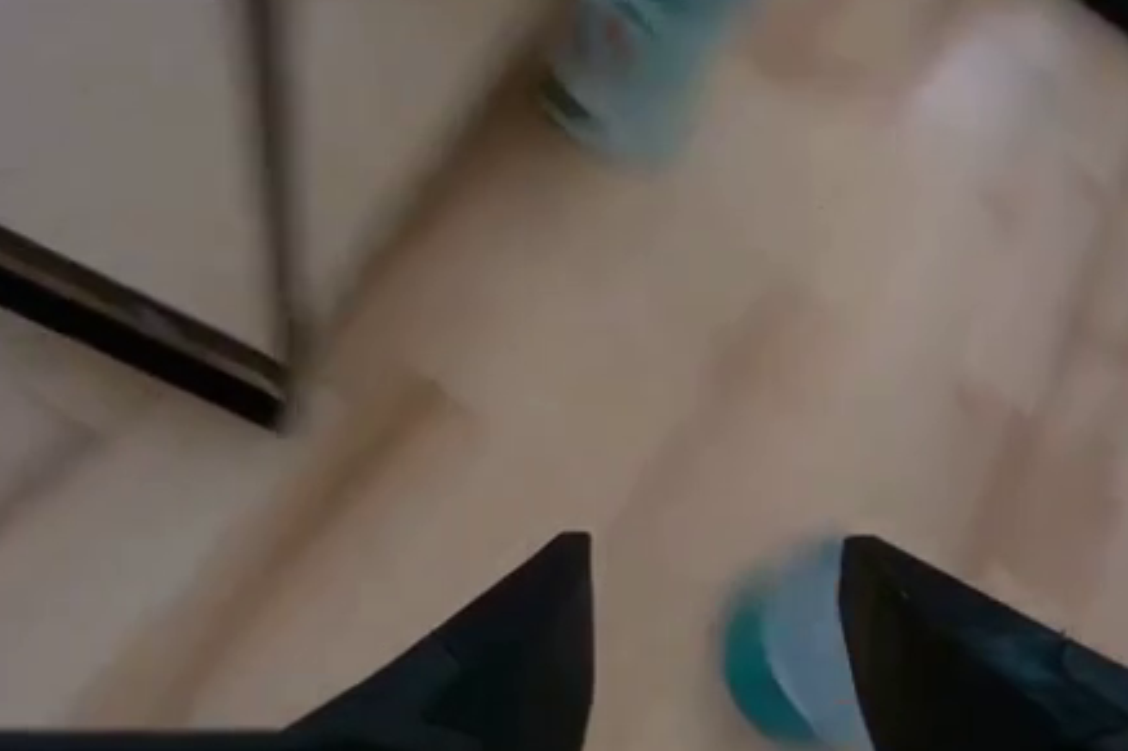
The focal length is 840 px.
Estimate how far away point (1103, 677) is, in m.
0.069
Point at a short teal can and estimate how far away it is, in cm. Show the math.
Pixel: (656, 11)
Opposite edges: (576, 16), (706, 67)
Apparent size = sqrt((706 - 576)**2 + (67 - 16)**2) = 140 px
True size ~ 5.3 cm
Depth = focal length * true size / apparent size = 840 * 5.3 / 140 = 31.8 cm
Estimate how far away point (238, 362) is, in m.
0.233
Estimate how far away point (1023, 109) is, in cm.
48.7
